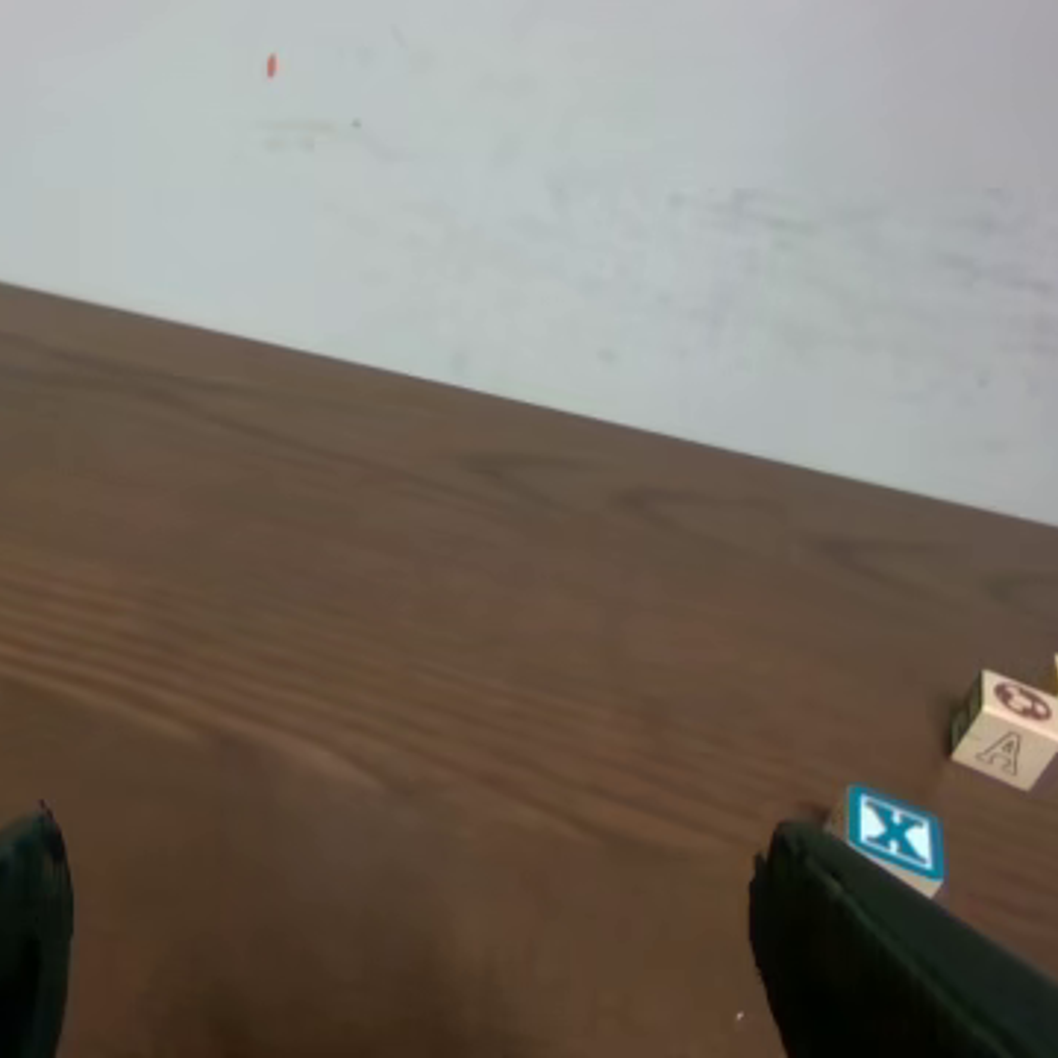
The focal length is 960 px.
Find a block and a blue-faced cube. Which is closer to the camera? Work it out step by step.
Block: pixel (1006, 724), depth ~ 36.7 cm
Blue-faced cube: pixel (894, 833), depth ~ 30.1 cm
Comparison: 30.1 < 36.7
Closer: blue-faced cube
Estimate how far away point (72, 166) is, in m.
0.598
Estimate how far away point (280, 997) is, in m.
0.257
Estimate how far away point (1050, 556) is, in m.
0.553
